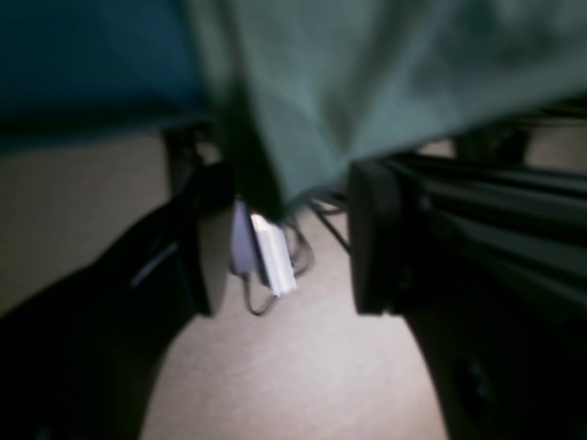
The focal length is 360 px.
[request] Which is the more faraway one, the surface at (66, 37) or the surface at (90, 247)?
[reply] That's the surface at (90, 247).
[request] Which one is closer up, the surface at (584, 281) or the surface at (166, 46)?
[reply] The surface at (166, 46) is nearer.
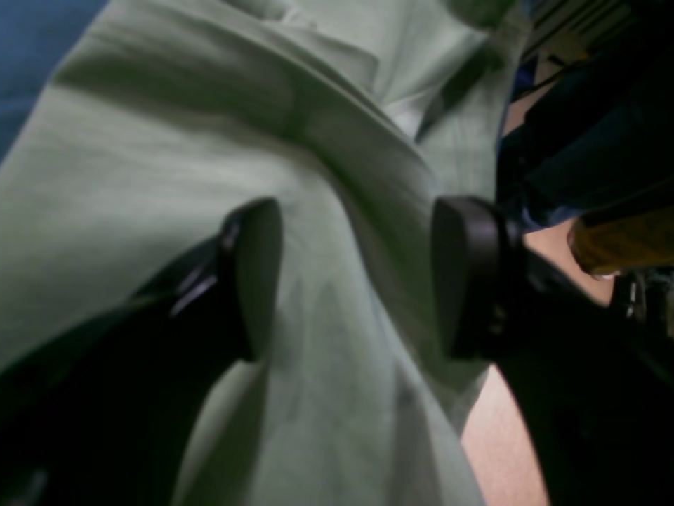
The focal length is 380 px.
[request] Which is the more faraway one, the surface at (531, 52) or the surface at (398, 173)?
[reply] That's the surface at (531, 52).
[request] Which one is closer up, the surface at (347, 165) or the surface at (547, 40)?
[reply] The surface at (347, 165) is nearer.
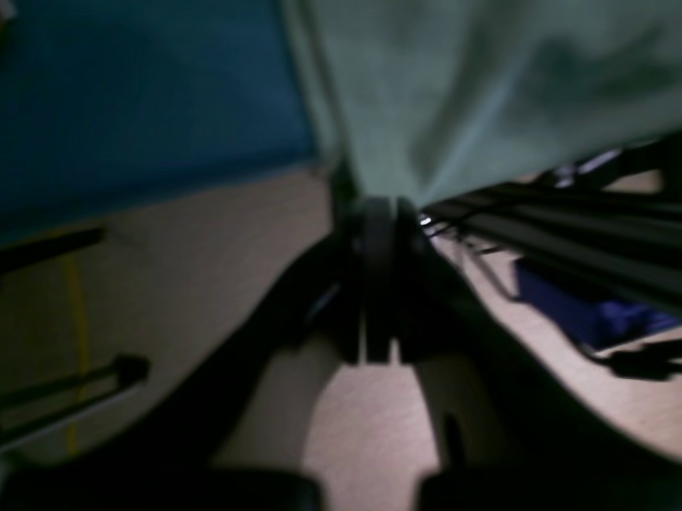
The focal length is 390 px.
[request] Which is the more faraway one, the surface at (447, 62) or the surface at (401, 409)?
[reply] That's the surface at (401, 409).
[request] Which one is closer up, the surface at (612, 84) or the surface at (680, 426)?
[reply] The surface at (612, 84) is nearer.
